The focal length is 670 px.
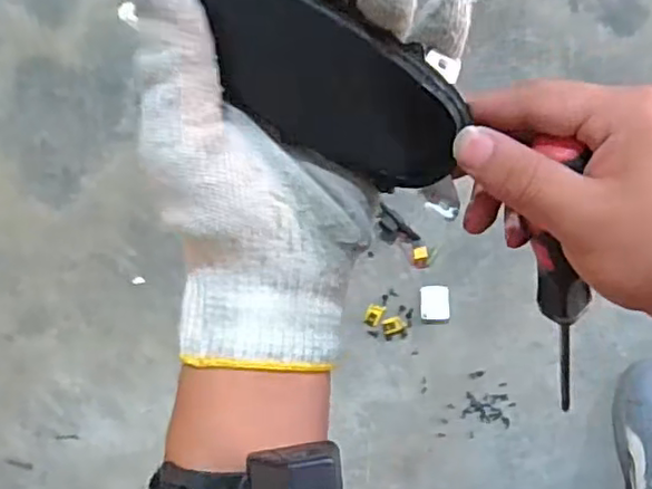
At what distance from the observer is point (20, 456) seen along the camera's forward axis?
884 mm

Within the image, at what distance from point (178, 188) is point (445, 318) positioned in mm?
623

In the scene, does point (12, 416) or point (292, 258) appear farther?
point (12, 416)

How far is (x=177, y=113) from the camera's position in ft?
0.847

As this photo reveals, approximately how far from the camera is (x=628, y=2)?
3.053 ft

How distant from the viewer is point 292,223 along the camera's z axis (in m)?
0.276

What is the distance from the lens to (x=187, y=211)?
0.266 meters

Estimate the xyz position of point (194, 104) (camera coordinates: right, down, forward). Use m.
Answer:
(-0.047, -0.051, 0.259)

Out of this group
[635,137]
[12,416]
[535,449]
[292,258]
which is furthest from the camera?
[12,416]

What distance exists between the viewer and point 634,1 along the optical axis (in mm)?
929

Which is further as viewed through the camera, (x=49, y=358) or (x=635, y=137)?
(x=49, y=358)

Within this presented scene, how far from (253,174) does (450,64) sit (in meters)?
0.096

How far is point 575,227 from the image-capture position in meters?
0.249

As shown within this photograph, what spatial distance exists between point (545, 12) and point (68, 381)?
0.813m

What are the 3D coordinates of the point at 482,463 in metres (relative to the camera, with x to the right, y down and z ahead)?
(0.188, 0.263, 0.780)

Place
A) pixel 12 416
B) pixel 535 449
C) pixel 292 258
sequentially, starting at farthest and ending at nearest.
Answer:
pixel 12 416 → pixel 535 449 → pixel 292 258

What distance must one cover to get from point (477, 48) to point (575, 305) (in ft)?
2.308

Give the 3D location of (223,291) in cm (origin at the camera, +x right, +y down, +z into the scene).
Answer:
(-4.0, 2.0, 27.9)

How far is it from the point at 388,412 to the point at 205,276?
0.570 meters

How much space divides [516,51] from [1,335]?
772 mm

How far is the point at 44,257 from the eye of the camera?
0.924m

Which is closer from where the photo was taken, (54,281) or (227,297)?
(227,297)

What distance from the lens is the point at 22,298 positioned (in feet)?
3.003
